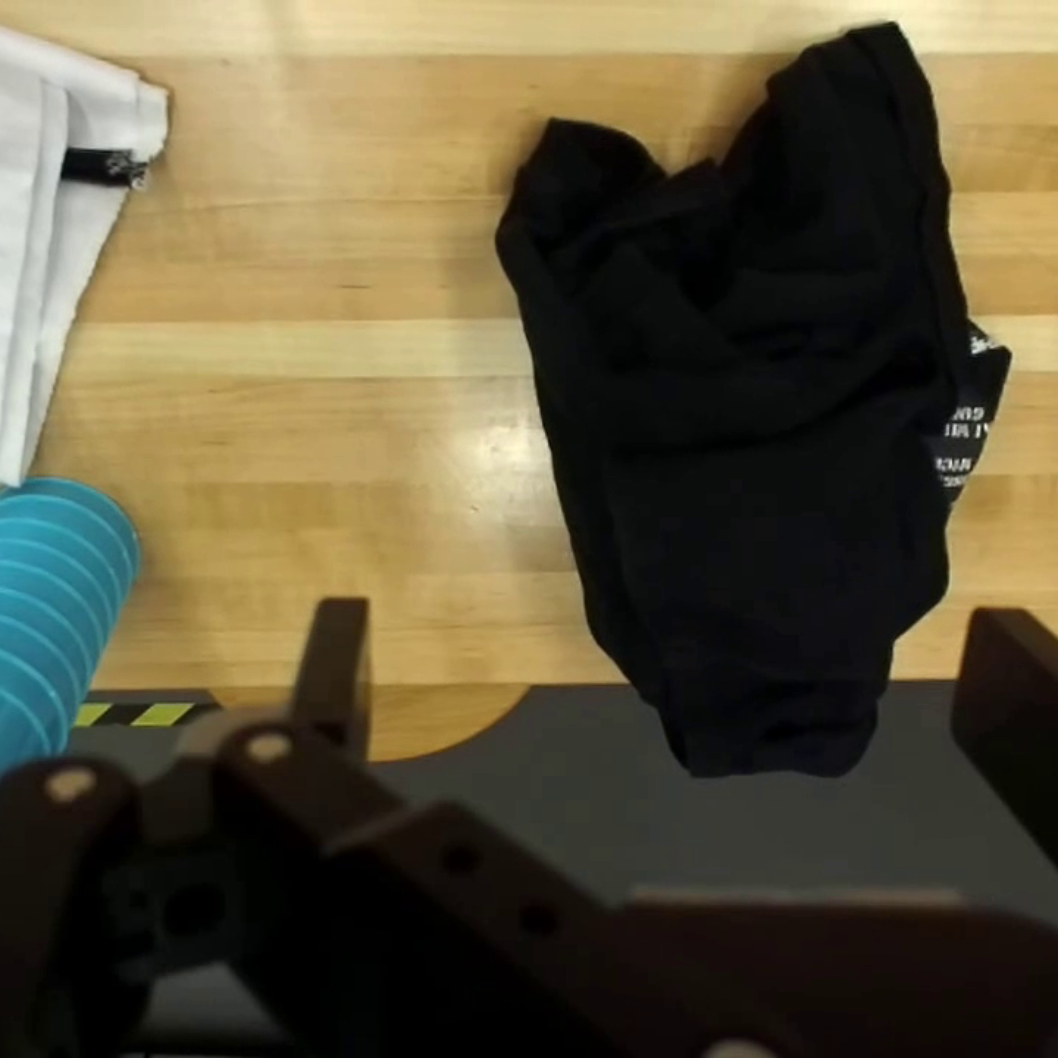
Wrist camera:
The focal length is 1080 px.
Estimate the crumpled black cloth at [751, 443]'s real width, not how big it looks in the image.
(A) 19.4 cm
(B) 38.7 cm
(A)
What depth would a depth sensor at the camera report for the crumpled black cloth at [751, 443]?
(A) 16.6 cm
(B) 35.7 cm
(B)
